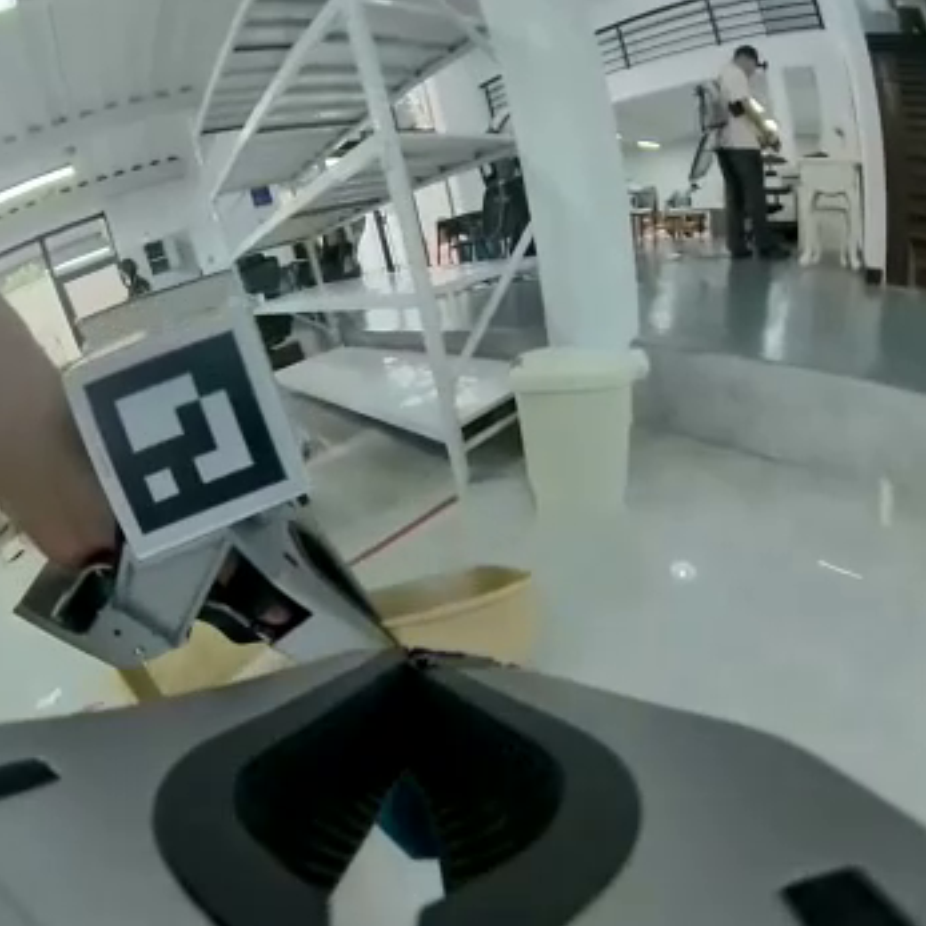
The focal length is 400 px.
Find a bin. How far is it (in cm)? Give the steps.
Pixel: (577, 430)
Edges: (521, 430), (628, 430)
Size in the image = 628 - 521 = 107 px
Actual size: about 25.9 cm
Depth = focal length * actual size / size in the image = 400 * 25.9 / 107 = 96.8 cm
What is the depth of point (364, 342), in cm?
280.1
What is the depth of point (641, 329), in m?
1.343
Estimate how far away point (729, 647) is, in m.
0.584
